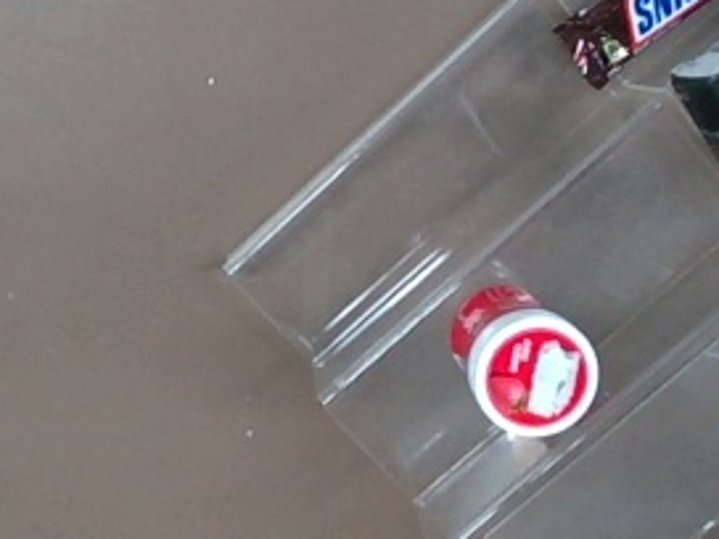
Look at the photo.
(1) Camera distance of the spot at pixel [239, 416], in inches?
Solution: 24.5
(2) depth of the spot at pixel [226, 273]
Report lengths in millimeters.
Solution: 610
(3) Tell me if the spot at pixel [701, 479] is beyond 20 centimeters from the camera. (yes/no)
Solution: yes
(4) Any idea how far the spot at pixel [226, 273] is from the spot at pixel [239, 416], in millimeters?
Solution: 86
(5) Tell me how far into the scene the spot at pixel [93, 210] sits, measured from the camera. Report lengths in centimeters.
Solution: 60.1
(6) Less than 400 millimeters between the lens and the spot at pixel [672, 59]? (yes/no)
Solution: no
